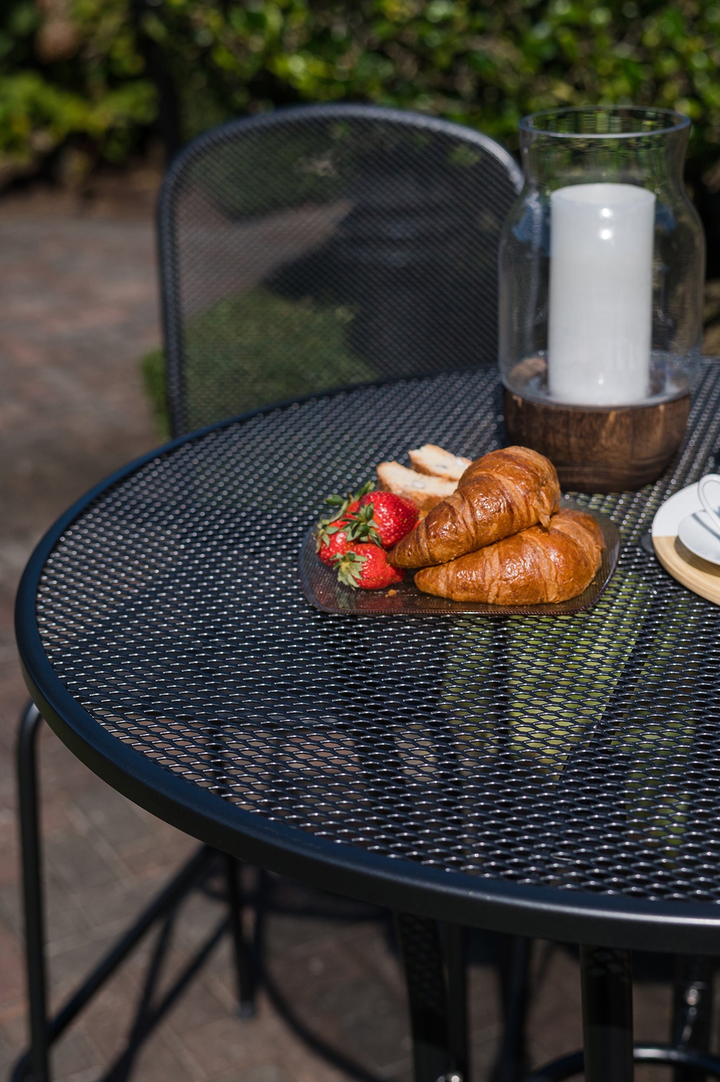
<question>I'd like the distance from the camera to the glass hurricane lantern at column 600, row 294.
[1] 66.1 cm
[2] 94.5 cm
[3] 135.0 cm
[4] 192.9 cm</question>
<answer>[3]</answer>
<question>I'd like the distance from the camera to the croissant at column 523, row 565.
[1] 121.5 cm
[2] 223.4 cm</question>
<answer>[1]</answer>
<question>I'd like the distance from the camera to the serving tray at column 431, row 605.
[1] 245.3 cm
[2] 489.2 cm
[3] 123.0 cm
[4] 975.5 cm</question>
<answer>[3]</answer>
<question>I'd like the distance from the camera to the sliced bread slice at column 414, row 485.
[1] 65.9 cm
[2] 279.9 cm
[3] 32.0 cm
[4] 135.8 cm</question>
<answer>[4]</answer>
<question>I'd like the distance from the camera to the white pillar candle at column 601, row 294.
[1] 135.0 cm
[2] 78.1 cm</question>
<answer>[1]</answer>
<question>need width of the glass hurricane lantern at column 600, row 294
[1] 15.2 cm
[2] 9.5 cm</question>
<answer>[1]</answer>
